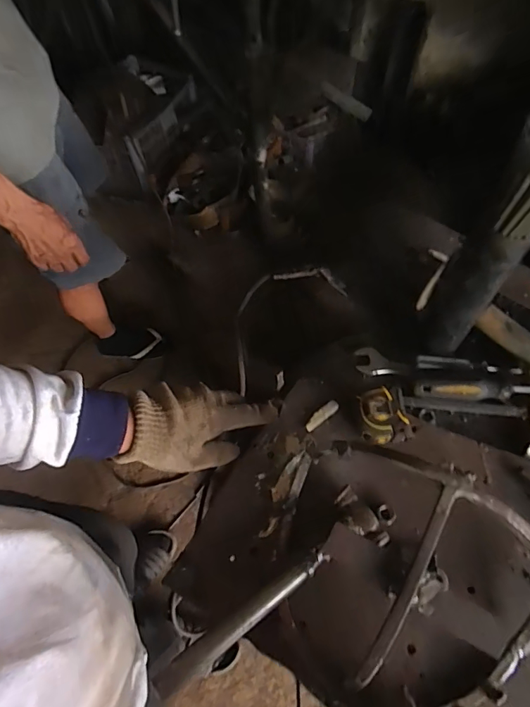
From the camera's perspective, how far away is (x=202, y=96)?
1.604 meters

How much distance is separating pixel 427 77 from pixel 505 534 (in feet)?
5.495

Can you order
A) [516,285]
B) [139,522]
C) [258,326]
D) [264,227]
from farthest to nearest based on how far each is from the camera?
[264,227] > [258,326] > [139,522] > [516,285]

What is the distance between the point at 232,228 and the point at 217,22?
0.840 m

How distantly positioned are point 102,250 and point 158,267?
2.180ft

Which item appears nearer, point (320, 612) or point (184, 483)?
point (320, 612)

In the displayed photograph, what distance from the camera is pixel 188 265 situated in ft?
5.261

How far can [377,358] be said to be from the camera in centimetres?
55.5

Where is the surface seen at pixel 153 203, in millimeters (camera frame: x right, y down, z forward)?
(-398, -535, 1613)

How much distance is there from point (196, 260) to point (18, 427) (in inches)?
50.92

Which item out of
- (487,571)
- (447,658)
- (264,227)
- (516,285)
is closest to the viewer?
(447,658)

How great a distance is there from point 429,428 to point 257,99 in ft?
4.857

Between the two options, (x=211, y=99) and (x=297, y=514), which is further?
(x=211, y=99)

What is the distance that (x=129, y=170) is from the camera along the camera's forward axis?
1.560 metres

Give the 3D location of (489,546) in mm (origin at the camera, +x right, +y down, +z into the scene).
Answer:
(225, 194, 440)

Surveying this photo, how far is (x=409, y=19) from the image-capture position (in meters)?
1.497

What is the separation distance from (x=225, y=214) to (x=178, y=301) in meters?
0.343

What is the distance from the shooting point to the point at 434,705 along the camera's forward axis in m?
0.364

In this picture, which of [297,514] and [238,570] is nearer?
[238,570]

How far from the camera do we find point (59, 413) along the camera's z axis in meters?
0.369

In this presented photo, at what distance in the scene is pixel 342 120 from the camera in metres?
1.659

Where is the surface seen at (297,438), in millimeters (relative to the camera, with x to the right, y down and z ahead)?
(36, 94, 493)

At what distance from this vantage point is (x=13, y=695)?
9.27 inches
